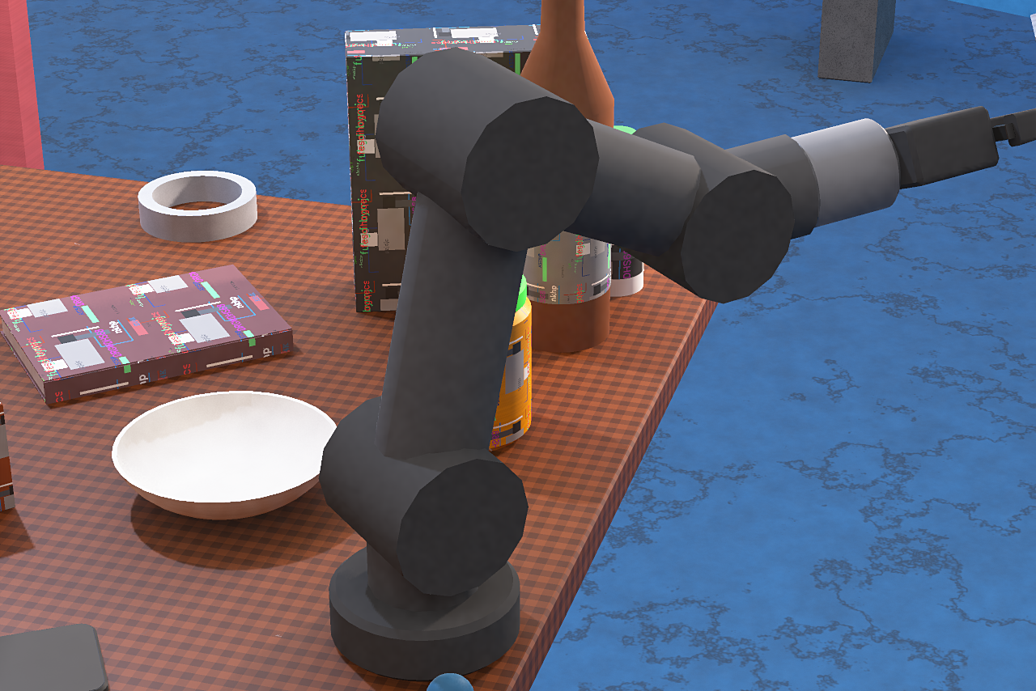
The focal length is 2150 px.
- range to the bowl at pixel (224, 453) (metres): 1.5
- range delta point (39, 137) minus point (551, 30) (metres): 1.4
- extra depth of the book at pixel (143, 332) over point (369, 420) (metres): 0.4
